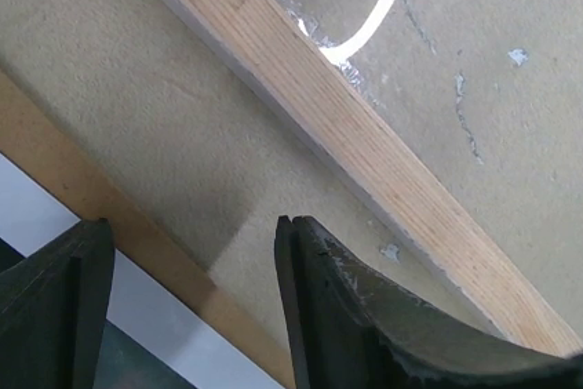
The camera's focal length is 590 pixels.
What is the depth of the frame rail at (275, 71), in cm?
15.7
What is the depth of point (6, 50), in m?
0.140
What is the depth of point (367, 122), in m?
0.166
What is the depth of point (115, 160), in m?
0.152
